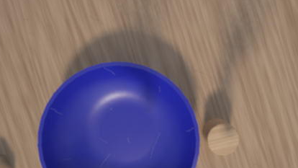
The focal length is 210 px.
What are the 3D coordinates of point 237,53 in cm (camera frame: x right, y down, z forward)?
(8.2, -2.8, 18.7)

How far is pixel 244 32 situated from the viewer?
0.19 metres

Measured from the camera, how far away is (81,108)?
190mm

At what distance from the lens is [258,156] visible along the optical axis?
0.18m

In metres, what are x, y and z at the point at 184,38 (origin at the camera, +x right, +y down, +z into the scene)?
(0.033, -0.041, 0.192)

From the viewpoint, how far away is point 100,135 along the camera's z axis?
0.20 m

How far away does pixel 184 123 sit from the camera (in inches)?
6.80

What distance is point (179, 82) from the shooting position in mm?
193

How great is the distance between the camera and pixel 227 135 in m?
0.16

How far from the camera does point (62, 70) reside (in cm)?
20.3
